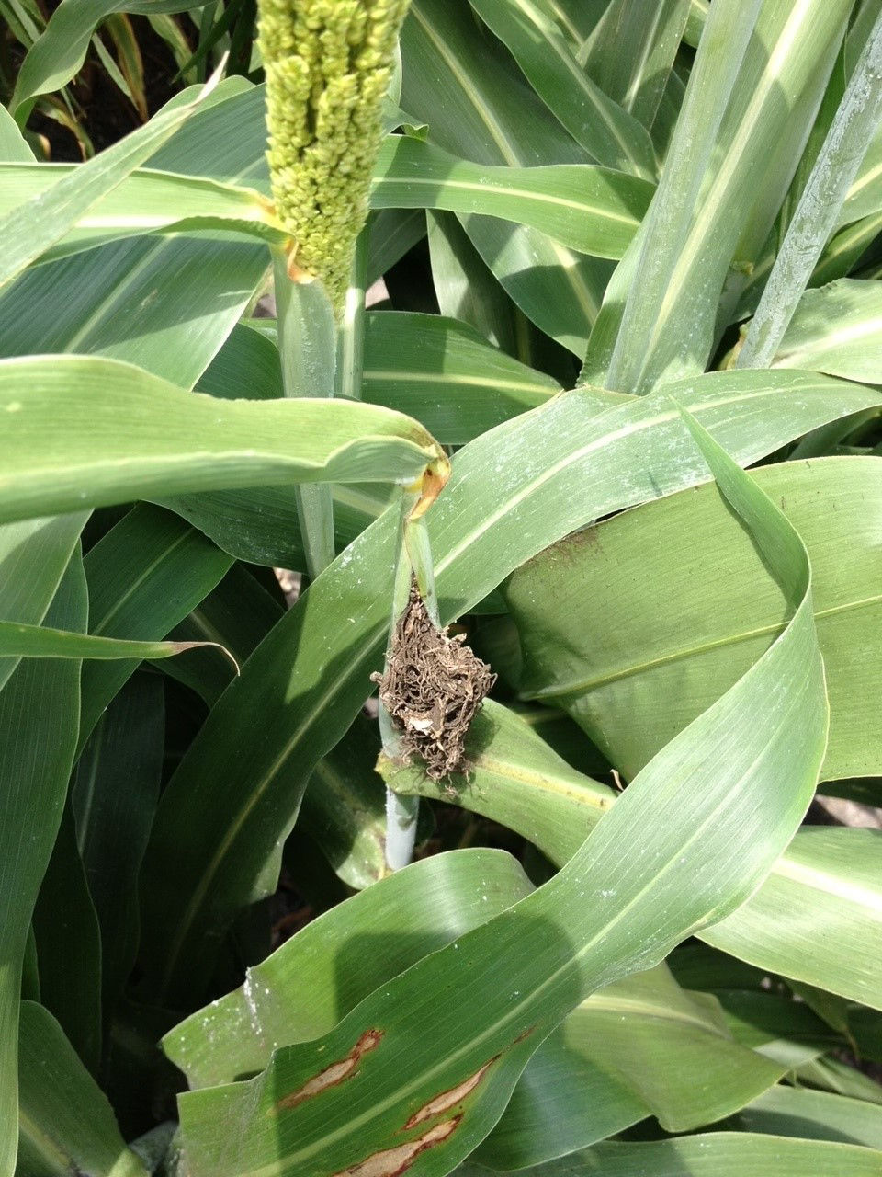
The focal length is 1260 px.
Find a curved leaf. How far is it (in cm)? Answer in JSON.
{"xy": [516, 194], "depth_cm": 69.2}
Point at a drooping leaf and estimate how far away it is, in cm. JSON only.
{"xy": [118, 818], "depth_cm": 76.4}
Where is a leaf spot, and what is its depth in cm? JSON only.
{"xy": [333, 1071], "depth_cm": 54.9}
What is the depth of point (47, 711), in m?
0.591
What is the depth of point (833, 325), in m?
0.745
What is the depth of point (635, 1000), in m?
0.704
